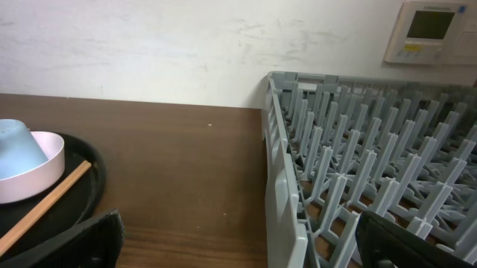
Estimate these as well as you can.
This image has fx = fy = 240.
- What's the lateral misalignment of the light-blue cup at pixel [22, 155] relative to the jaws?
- Just about 26.9 cm to the left.
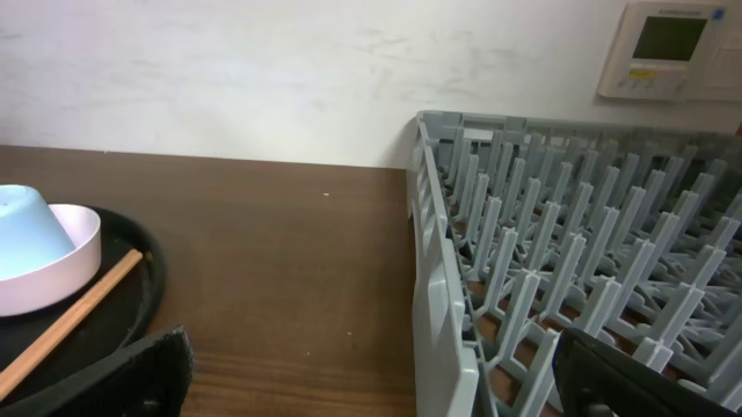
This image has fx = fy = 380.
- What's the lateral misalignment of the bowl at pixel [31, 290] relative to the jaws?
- Just about 26.6 cm to the left.
